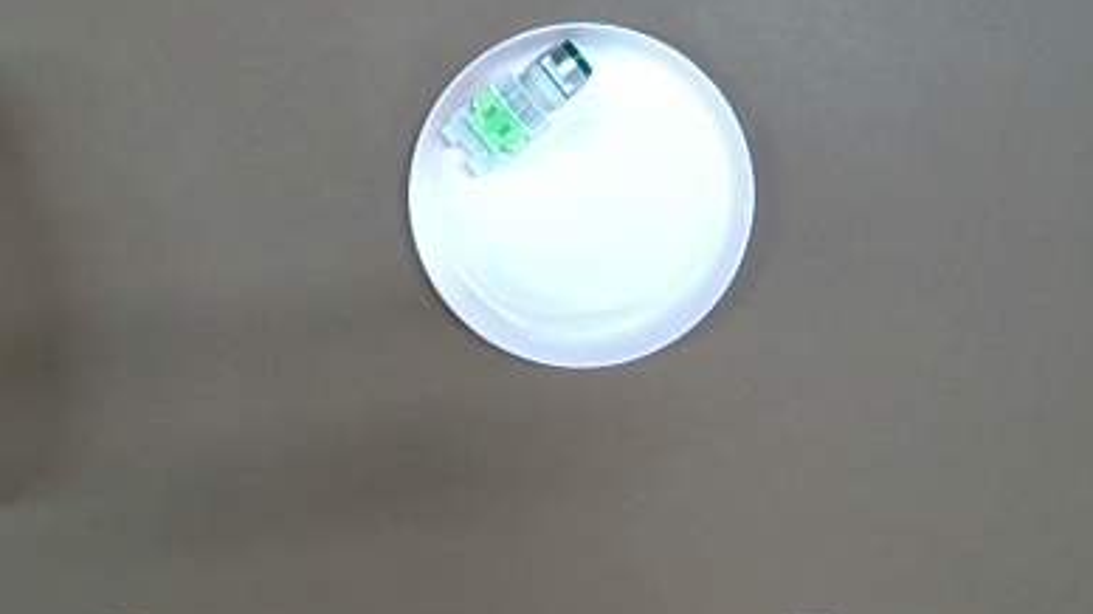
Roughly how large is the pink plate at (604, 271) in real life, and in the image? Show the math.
Real size ≈ 18.7 cm
Edge pixels: (407, 195), (753, 195)
Size in the image = 753 − 407 = 346 px
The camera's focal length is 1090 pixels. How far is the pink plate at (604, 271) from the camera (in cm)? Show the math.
Depth = focal length × real size ÷ size in the image = 1090 × 18.7 ÷ 346 = 58.9 cm
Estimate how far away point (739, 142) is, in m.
0.583
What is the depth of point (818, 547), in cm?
61.8
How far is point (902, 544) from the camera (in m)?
0.617
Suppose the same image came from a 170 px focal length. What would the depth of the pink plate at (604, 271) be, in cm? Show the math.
Depth = focal length × real size ÷ size in the image = 170 × 18.7 ÷ 346 = 9.2 cm
